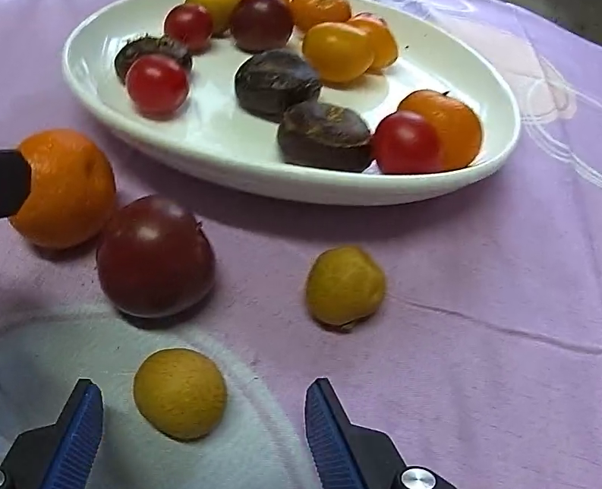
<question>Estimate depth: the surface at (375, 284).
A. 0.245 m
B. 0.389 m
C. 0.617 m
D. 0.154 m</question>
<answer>D. 0.154 m</answer>
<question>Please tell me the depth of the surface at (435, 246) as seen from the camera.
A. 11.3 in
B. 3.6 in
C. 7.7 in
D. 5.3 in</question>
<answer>C. 7.7 in</answer>
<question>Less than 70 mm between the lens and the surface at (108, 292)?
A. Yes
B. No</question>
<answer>B. No</answer>
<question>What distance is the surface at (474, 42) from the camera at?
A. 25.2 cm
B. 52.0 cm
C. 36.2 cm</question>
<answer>C. 36.2 cm</answer>
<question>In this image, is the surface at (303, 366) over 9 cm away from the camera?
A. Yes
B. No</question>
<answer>A. Yes</answer>
